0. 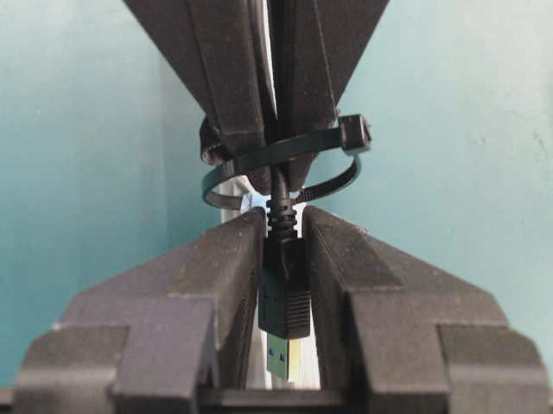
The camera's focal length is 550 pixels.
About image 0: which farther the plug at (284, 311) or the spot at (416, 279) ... The plug at (284, 311)
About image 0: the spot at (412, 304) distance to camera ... 7.6 centimeters
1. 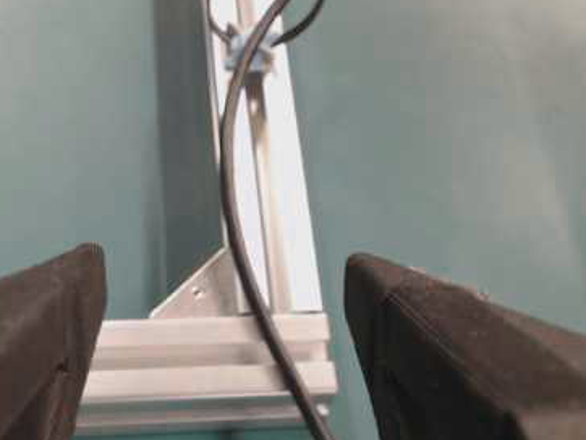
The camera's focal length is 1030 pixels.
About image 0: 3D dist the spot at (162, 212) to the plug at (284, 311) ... 8.2 centimeters
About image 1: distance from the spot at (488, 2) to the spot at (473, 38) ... 2.5 centimeters
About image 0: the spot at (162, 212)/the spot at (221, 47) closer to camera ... The spot at (221, 47)
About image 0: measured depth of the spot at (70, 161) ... 21.8 centimeters
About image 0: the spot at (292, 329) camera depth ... 15.3 centimeters
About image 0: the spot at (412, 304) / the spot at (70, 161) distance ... 17.5 centimeters
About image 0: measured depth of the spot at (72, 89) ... 22.3 centimeters
